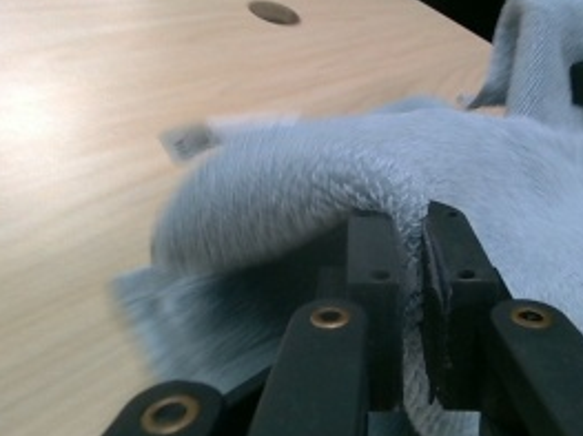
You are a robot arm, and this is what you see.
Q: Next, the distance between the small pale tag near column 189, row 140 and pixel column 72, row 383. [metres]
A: 0.154
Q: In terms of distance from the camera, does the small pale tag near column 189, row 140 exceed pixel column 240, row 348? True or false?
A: True.
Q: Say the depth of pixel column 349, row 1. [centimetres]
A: 53.1
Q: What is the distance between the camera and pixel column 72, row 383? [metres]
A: 0.184
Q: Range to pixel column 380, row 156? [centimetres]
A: 12.5
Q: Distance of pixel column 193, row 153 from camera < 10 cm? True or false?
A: False.
